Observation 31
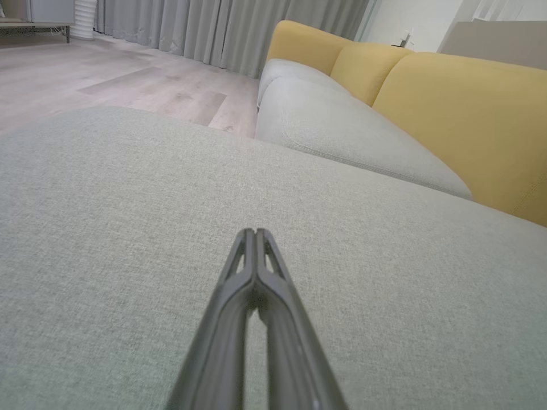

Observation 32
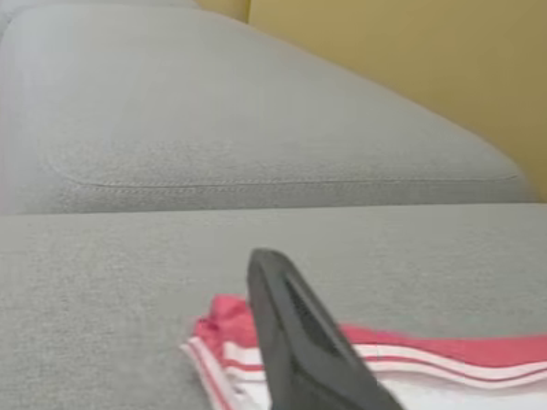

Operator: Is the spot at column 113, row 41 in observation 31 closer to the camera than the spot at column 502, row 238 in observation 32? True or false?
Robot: False
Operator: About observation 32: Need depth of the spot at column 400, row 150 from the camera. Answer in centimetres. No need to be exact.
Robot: 75 cm
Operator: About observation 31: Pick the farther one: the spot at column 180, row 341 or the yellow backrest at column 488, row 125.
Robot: The yellow backrest at column 488, row 125
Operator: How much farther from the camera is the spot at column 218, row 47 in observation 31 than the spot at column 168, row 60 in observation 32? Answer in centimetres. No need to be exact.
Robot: 231 cm
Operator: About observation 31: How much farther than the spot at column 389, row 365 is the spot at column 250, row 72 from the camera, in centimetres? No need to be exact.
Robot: 324 cm
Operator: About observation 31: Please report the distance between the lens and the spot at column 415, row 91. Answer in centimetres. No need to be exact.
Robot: 126 cm
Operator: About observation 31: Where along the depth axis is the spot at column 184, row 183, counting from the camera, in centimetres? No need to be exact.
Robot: 27 cm
